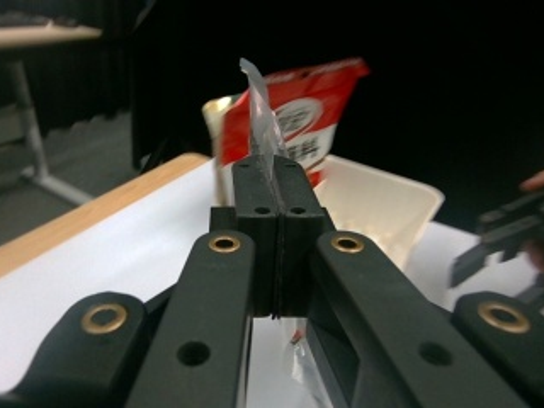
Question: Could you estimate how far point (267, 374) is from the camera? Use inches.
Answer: Approx. 11.5 inches

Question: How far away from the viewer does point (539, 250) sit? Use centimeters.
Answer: Approx. 33.1 centimeters

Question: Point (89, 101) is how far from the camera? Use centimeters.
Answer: Approx. 237.1 centimeters

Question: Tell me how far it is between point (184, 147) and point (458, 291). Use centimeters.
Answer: Approx. 127.0 centimeters

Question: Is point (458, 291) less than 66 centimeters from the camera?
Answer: Yes

